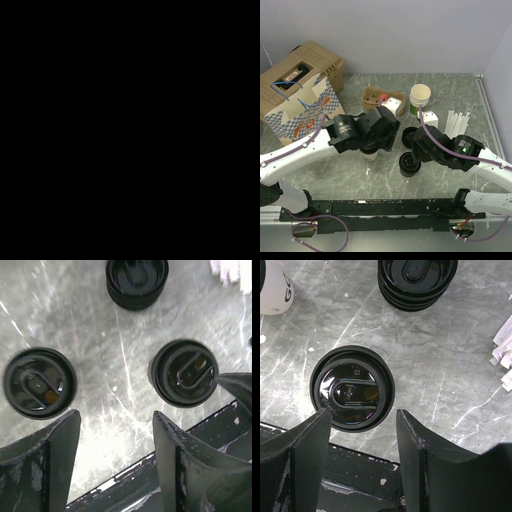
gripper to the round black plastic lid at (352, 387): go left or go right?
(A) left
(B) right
(A) left
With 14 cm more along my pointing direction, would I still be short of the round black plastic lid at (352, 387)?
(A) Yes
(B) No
(B) No
